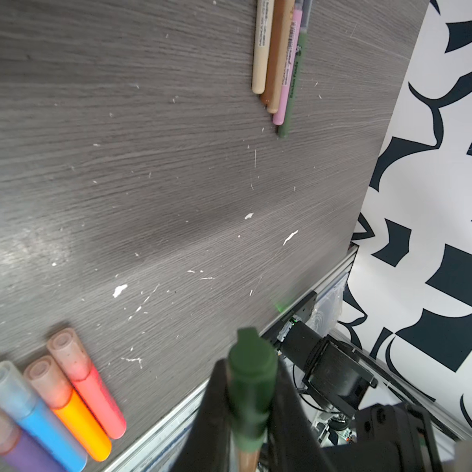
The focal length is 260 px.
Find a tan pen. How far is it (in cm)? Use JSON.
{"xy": [273, 97], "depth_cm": 21.8}
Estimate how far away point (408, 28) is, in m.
0.40
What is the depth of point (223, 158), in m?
0.22
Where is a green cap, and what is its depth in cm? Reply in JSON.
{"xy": [246, 392], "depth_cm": 6.9}
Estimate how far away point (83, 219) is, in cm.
15.3
